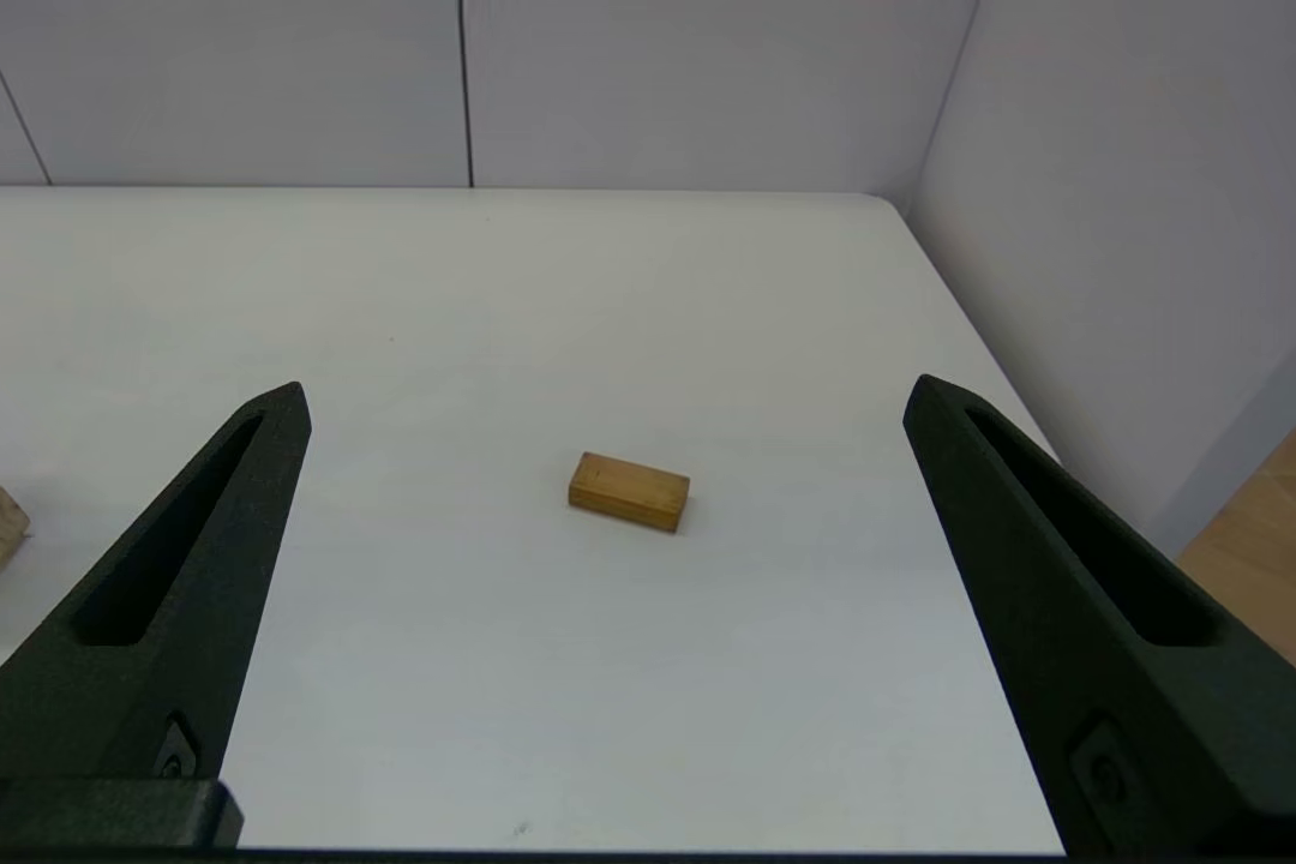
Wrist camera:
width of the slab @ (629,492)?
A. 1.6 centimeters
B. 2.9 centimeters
B
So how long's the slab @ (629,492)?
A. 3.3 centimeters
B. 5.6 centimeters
B
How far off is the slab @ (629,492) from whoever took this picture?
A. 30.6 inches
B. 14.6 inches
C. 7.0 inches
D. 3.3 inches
B
